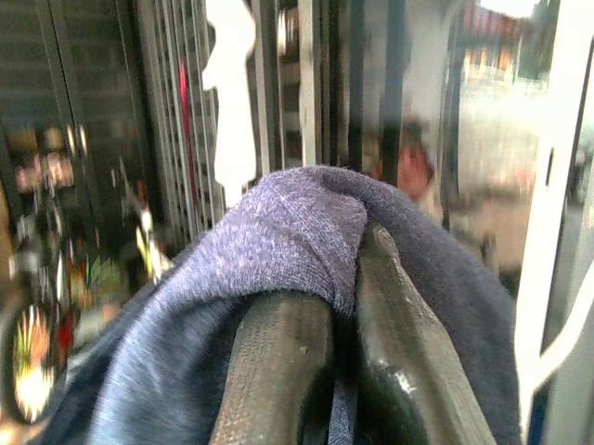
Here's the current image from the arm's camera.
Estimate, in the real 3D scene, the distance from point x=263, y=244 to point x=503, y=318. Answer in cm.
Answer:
8.5 centimeters
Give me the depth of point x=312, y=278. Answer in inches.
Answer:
2.5 inches
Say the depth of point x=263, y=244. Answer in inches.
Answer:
2.7 inches
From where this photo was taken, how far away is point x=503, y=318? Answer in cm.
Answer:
11.3 centimeters
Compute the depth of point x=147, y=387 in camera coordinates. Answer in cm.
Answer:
7.7 centimeters
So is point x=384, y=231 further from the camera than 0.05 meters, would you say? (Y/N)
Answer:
Y
